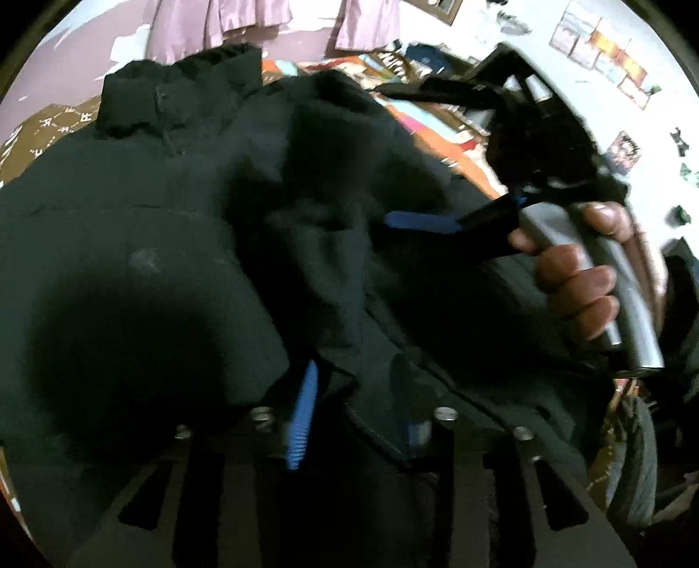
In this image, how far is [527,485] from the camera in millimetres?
40

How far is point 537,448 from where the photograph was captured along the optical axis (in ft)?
0.175

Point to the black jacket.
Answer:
[153,227]

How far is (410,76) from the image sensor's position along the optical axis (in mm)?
816

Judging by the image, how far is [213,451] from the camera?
5.5 centimetres

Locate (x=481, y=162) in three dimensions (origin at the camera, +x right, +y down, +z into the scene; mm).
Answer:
(338, -338, 578)

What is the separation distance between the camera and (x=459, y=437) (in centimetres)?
6.3

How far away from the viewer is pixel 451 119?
2.636ft

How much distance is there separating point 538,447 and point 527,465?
11 mm

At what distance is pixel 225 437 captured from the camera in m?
0.062

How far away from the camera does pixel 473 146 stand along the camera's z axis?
2.101 feet

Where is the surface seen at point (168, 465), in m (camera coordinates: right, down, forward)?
(-0.047, 0.044, 0.046)

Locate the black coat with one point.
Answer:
(184, 245)
